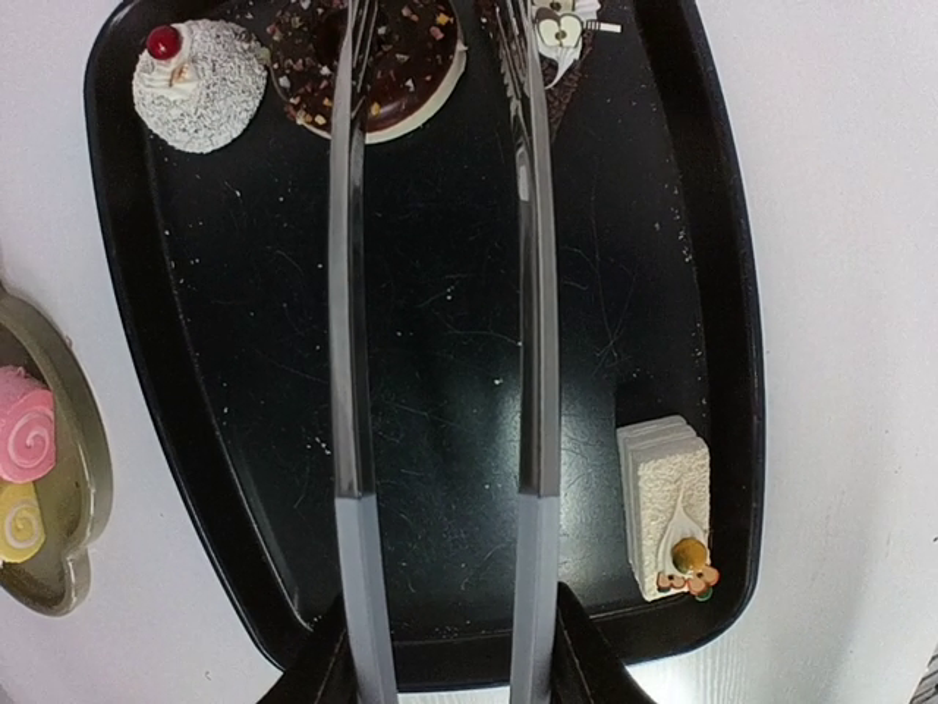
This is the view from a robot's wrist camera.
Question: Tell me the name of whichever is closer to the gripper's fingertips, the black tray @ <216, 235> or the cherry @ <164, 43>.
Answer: black tray

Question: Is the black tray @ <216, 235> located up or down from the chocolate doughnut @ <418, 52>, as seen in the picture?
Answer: down

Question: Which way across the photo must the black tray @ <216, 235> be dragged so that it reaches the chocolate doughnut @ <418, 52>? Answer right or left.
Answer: right

